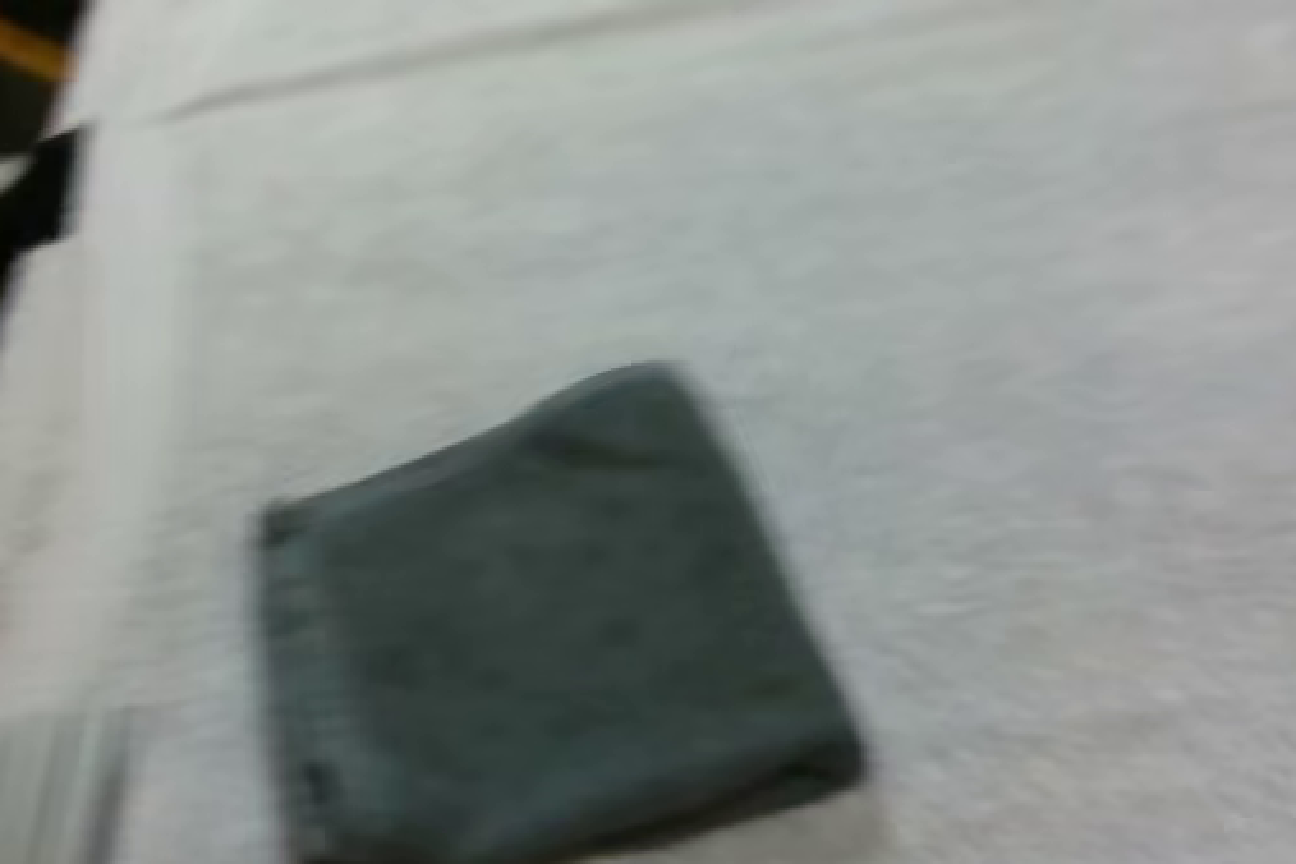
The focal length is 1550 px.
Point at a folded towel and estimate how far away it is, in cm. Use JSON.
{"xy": [545, 630], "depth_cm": 41.4}
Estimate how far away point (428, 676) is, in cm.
40.6
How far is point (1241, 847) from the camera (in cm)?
37.3
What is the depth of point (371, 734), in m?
0.389
